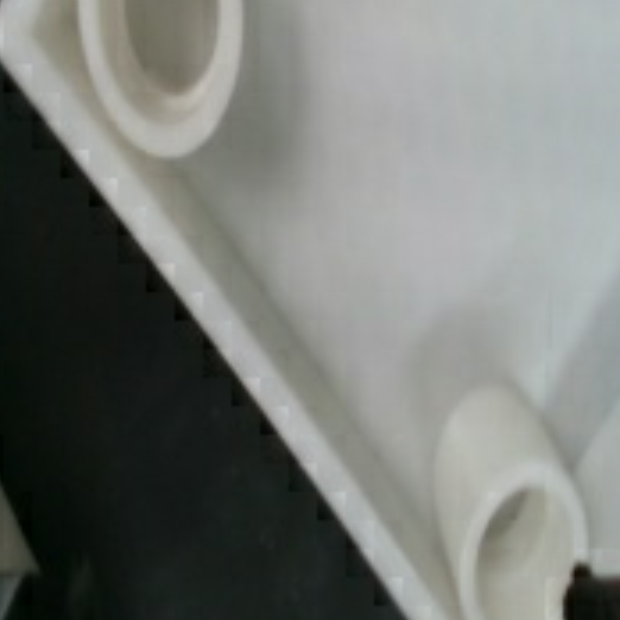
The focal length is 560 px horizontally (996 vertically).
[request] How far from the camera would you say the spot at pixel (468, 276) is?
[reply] 0.158 m.
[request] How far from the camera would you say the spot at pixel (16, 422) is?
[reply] 0.158 m.
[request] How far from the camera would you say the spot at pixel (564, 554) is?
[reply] 0.149 m.
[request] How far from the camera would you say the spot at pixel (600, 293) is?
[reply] 0.162 m.
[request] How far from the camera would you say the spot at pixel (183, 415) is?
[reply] 0.161 m.
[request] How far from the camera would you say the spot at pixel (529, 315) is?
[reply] 0.161 m.
